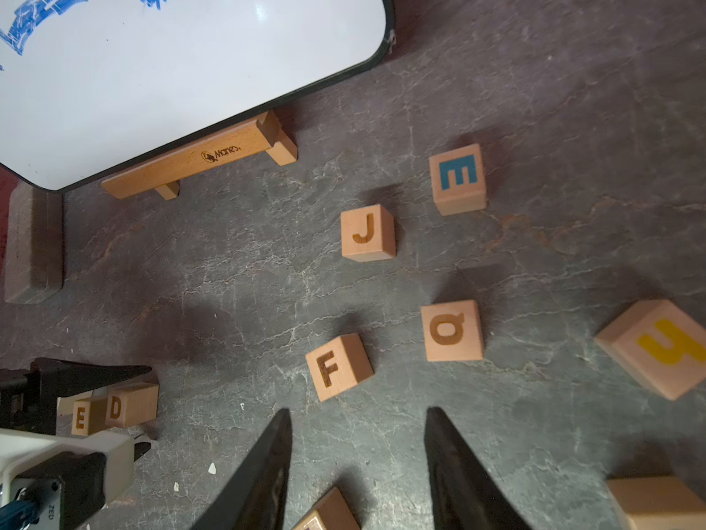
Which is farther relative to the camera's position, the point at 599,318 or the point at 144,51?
the point at 144,51

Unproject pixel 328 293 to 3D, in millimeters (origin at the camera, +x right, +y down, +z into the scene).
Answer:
(-19, 20, 233)

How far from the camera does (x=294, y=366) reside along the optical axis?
0.781ft

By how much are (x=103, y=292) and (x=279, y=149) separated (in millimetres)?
292

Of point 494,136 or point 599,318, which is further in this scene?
point 494,136

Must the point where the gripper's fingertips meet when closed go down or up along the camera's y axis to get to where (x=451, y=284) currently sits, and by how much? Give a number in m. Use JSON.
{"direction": "up", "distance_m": 0.037}

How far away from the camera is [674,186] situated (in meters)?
0.154

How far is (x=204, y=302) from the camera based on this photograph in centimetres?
28.8

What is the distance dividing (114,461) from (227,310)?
12.3 cm

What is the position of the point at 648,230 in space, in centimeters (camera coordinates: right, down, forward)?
(15.8, -1.7, 15.6)

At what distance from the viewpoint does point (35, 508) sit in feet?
0.530

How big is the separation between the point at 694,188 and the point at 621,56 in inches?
3.21

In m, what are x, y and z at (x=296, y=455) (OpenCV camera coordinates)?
(-0.043, 0.134, 0.228)

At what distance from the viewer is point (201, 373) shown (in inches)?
10.98

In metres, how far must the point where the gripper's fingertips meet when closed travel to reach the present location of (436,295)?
0.119

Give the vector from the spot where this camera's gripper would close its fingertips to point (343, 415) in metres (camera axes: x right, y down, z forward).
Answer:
(-0.009, 0.052, 0.120)

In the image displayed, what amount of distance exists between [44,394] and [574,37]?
41.7 centimetres

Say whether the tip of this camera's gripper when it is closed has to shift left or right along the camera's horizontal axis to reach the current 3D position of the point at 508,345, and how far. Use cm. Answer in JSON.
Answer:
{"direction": "right", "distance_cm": 9.1}

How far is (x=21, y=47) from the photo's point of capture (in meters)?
0.204

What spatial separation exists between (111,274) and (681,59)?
0.525 metres

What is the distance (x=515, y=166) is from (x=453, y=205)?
48mm

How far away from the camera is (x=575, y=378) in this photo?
16.2 centimetres

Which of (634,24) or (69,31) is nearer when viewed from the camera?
(634,24)

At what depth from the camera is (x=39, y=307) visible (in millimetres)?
425

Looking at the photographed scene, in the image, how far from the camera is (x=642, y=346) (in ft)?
0.428
